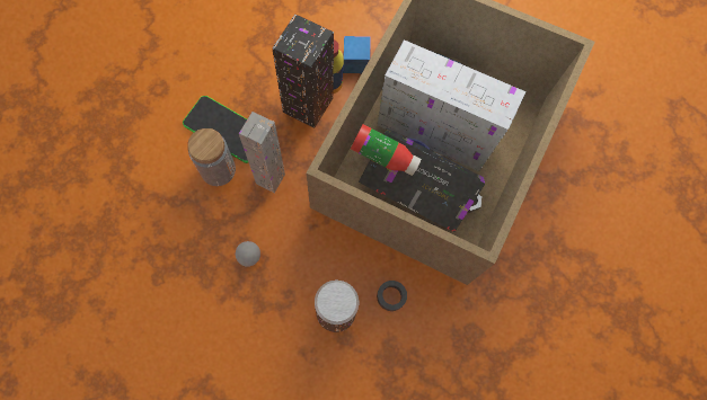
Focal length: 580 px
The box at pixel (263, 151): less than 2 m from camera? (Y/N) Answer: Y
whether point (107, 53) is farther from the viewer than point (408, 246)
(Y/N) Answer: Y
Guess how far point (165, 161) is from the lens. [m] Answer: 1.038
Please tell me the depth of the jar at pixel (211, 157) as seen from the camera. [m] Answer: 0.919
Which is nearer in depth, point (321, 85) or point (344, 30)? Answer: point (321, 85)
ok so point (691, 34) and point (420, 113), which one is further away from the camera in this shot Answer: point (691, 34)
